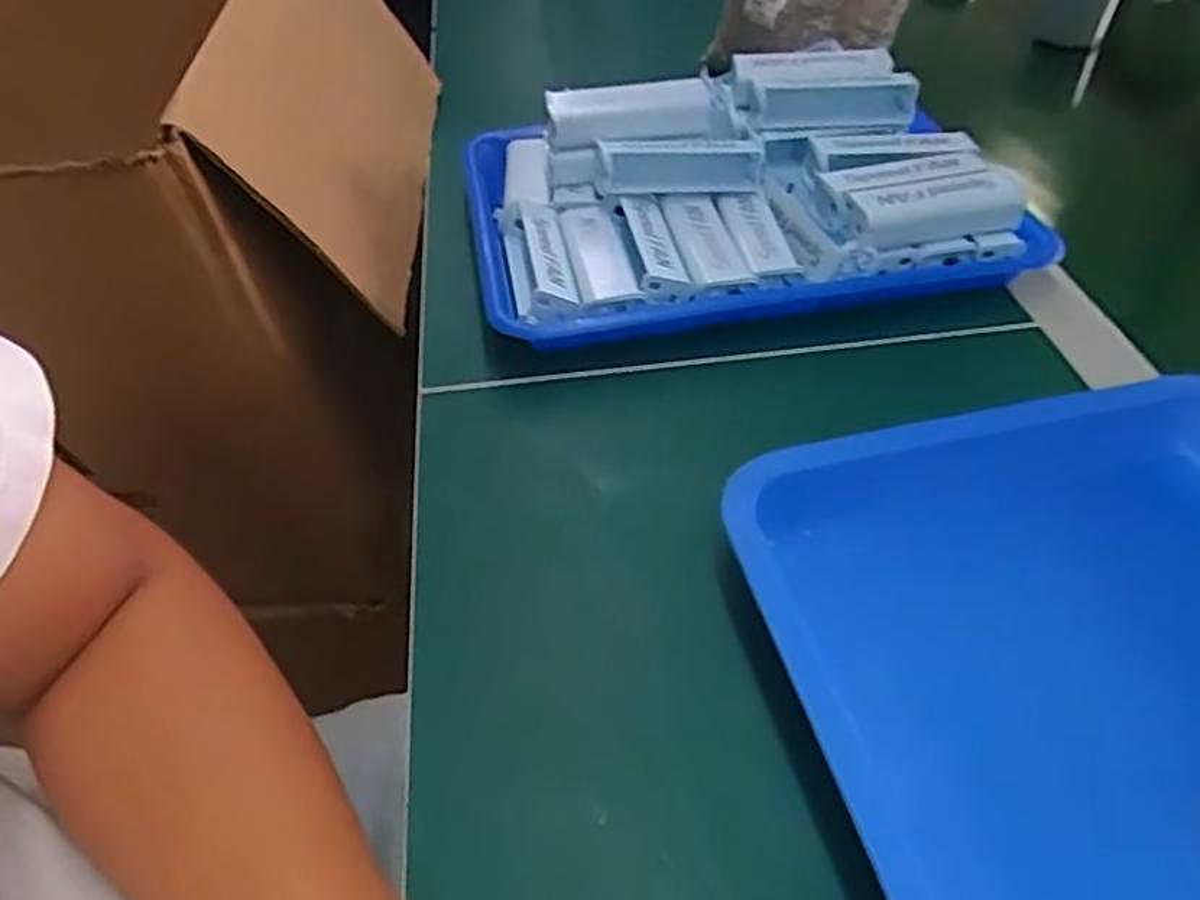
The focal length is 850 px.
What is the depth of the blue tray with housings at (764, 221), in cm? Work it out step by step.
Endpoints: (477, 262), (1024, 181)
Actual size ≈ 35.7 cm
Apparent size = √((1024 - 477)² + (262 - 181)²) = 553 px
Distance = focal length × actual size / apparent size = 850 × 35.7 / 553 = 54.9 cm
